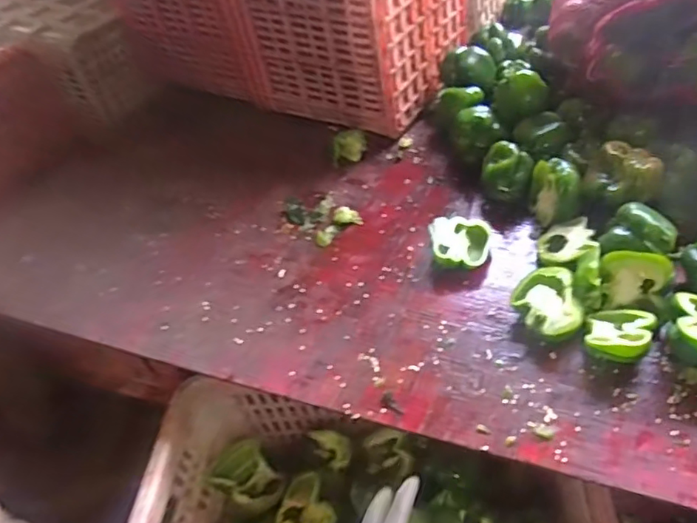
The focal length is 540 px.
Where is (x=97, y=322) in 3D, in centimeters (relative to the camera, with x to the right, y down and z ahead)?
(-30.1, 7.4, 76.6)

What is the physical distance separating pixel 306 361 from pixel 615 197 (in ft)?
1.472

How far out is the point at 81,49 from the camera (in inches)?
50.99

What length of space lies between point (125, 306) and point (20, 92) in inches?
29.74

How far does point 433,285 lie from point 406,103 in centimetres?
41.5

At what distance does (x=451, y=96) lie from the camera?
0.930 meters

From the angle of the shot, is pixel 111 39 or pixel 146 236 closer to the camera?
pixel 146 236

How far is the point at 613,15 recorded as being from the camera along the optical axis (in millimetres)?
729

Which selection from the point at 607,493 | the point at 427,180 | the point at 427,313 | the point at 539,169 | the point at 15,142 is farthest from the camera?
the point at 15,142

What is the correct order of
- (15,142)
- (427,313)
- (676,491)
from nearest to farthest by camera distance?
(676,491) < (427,313) < (15,142)

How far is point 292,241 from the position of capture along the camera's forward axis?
0.835 meters

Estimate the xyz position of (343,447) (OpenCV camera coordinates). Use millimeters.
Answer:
(1, 254, 776)

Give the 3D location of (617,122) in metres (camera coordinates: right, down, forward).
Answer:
(0.429, -0.222, 0.795)

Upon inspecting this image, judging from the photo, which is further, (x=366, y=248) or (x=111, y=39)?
(x=111, y=39)

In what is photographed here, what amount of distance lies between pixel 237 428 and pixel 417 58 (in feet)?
2.279

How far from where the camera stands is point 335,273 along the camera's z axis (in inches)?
30.06

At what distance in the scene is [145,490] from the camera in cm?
67.5

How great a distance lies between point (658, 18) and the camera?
70.0 centimetres

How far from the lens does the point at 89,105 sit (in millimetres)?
1330

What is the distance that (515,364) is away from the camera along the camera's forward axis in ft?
2.000

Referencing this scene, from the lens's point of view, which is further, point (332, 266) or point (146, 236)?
point (146, 236)

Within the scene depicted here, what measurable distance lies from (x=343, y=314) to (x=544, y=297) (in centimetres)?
25.4

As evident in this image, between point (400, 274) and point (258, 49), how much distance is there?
22.80 inches
